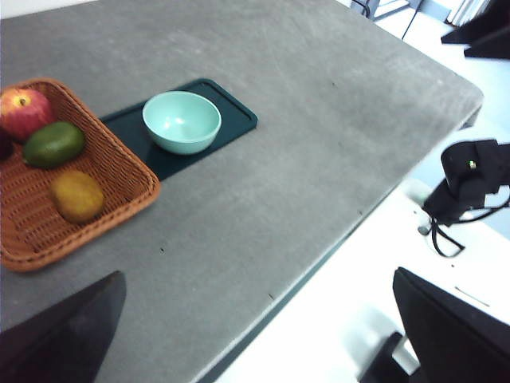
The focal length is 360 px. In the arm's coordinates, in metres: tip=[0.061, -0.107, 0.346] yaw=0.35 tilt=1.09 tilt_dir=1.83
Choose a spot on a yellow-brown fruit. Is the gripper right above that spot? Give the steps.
Yellow-brown fruit: pixel (78, 195)
Spot straight below the gripper: below the picture
Error right in the picture ≈ -0.188 m
Error up in the picture ≈ 0.235 m
Picture right, in the arm's axes = (cos(yaw), sin(yaw)) = (cos(0.35), sin(0.35)) = (0.939, 0.343)
Picture up, in the arm's axes = (-sin(yaw), cos(yaw)) = (-0.343, 0.939)
Move = error right × picture right + error up × picture up = -0.188 × (0.939, 0.343) + 0.235 × (-0.343, 0.939) = (-0.257, 0.156) m
New position = tip + move = (0.061, -0.107) + (-0.257, 0.156) = (-0.196, 0.049) m
Distance to move = √((-0.257)² + 0.156²) = 0.301 m
Lined up (within 0.02 m)? 0.301 ≥ 0.02, so no
